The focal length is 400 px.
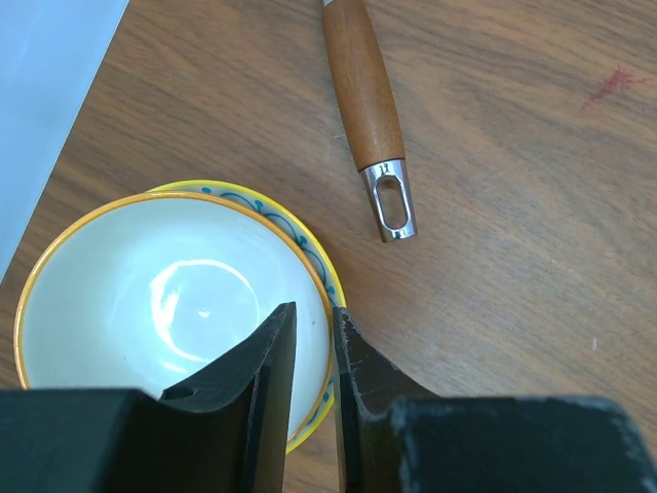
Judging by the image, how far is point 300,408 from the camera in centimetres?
15.7

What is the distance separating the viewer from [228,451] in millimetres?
52

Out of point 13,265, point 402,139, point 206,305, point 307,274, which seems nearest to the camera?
point 307,274

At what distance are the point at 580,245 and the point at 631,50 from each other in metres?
0.093

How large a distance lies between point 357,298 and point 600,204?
12.6 centimetres

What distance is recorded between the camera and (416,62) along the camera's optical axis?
0.194m

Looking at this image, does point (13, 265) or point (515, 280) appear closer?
point (515, 280)

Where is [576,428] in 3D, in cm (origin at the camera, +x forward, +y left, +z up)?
(3.2, -1.9, -1.4)

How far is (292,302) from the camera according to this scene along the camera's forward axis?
0.500 feet

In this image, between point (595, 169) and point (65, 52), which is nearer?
point (595, 169)

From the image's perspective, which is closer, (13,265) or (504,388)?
(504,388)

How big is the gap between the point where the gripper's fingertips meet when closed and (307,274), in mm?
16

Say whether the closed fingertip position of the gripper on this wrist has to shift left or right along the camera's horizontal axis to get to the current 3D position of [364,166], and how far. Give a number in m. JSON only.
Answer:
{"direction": "right", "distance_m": 0.022}

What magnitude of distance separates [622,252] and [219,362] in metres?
0.196

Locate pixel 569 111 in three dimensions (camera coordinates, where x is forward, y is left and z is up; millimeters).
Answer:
(189, -112, 66)

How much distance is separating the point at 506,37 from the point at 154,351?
21.9 cm

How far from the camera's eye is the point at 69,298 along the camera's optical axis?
14.7cm

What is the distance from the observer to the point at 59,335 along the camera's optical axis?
0.481 feet

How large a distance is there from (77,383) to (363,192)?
149 millimetres

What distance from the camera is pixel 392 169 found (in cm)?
17.6

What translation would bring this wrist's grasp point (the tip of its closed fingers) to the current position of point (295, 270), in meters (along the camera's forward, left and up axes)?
(0.007, 0.007, 0.016)

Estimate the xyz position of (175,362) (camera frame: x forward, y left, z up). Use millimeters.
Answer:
(179, 72, -50)

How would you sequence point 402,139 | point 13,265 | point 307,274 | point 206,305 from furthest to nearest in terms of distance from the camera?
point 13,265 > point 402,139 > point 206,305 > point 307,274

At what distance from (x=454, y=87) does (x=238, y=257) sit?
0.131 metres

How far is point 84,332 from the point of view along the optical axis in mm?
156

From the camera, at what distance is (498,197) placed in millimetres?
196

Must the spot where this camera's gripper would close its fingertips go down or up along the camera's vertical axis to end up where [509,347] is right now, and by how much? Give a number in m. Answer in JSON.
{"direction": "down", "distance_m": 0.025}
